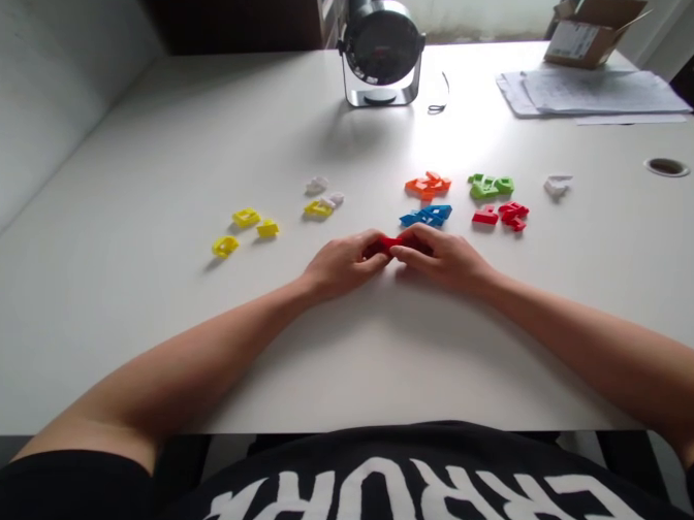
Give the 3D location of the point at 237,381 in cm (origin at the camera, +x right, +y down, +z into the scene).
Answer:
(-10.9, 16.1, 30.7)

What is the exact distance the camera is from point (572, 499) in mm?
193

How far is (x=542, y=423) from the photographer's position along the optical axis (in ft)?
0.88

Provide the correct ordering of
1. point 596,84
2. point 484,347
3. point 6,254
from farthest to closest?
point 596,84
point 6,254
point 484,347

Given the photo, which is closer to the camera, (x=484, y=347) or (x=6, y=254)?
(x=484, y=347)

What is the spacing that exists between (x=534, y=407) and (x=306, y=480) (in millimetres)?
227

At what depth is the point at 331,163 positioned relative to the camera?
614 mm

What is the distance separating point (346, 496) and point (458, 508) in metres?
0.08

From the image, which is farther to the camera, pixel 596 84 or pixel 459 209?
pixel 596 84

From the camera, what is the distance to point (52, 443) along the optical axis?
220mm

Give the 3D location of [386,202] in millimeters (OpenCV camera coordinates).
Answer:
(64, -117, 526)

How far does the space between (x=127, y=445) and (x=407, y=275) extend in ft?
1.14

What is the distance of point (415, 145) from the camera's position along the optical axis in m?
0.64

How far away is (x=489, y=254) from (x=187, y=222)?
1.491 ft

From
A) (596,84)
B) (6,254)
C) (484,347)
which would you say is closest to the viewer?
(484,347)

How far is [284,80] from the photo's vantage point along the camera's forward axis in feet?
2.84

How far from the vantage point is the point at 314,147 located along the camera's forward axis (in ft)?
2.16

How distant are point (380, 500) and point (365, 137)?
722 mm

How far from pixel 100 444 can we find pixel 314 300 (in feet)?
0.77

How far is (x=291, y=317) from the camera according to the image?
0.35m

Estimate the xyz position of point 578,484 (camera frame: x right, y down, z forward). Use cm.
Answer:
(17.7, 22.7, 20.8)

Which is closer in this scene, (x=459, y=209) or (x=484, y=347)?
(x=484, y=347)

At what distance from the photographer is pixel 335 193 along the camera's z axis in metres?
0.53
